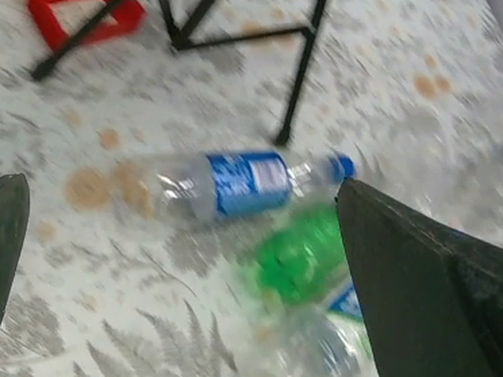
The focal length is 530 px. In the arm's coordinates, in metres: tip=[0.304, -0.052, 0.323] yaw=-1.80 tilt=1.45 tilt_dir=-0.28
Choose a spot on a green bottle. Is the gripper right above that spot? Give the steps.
Green bottle: at (299, 262)
Where the gripper would land: (21, 349)
Offset right in the image ≈ 0.204 m
Offset up in the image ≈ 0.073 m
Image right, in the arm's axes = (cos(yaw), sin(yaw)) = (cos(-1.80), sin(-1.80)) = (-0.227, -0.974)
Image up, in the arm's axes = (-sin(yaw), cos(yaw)) = (0.974, -0.227)
Move = offset right × image right + offset up × image up = 0.204 × (-0.227, -0.974) + 0.073 × (0.974, -0.227) = (0.025, -0.215) m
Goal = tip + move = (0.304, -0.052) + (0.025, -0.215) = (0.329, -0.267) m
Distance to move = √(0.025² + (-0.215)²) = 0.216 m
Lined up (within 0.02 m)? 0.216 ≥ 0.02, so no
